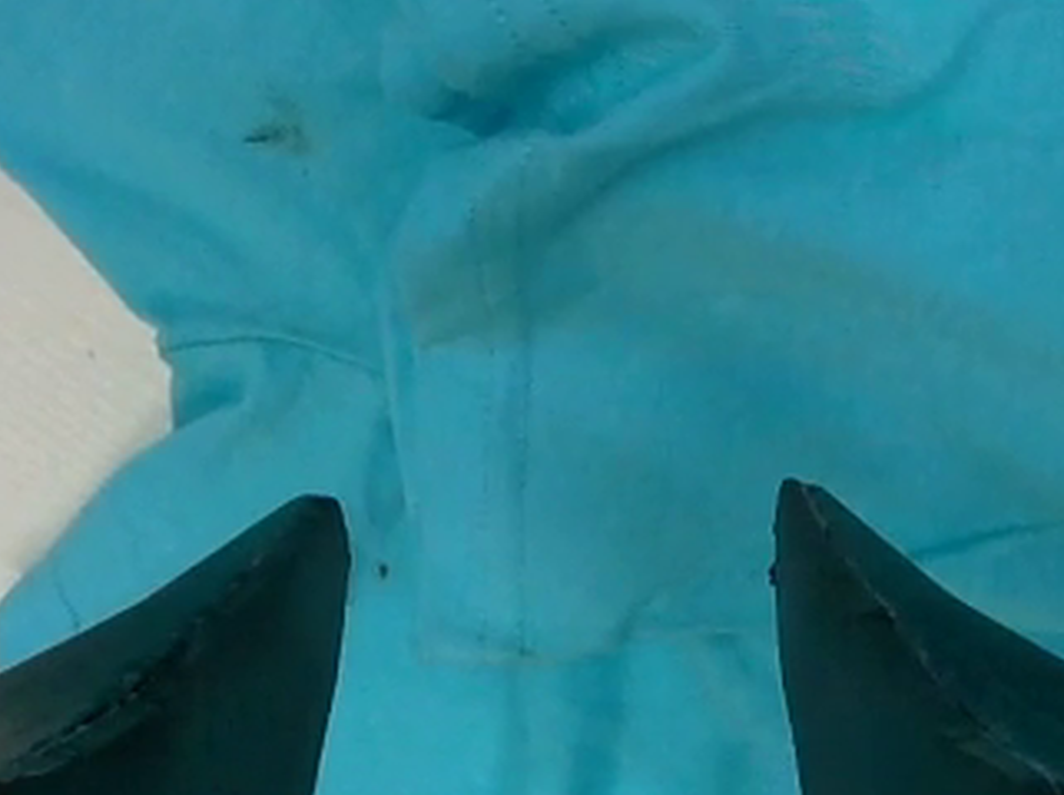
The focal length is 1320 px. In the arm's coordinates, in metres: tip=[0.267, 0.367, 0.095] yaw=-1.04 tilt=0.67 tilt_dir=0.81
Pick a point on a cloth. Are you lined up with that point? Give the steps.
Cloth: pixel (999, 44)
Spot straight below the gripper: (661, 375)
Error right in the picture ~ 0.050 m
Error up in the picture ~ 0.052 m
Picture right, in the arm's axes = (cos(yaw), sin(yaw)) = (cos(-1.04), sin(-1.04)) = (0.506, -0.862)
Picture up, in the arm's axes = (-sin(yaw), cos(yaw)) = (0.862, 0.506)
Move = error right * picture right + error up * picture up = 0.050 * (0.506, -0.862) + 0.052 * (0.862, 0.506) = (0.070, -0.017) m
Goal = tip + move = (0.267, 0.367) + (0.070, -0.017) = (0.337, 0.350) m
Length of the move = sqrt(0.070**2 + (-0.017)**2) = 0.072 m
Lined up (within 0.02 m)? 0.072 >= 0.02, so no
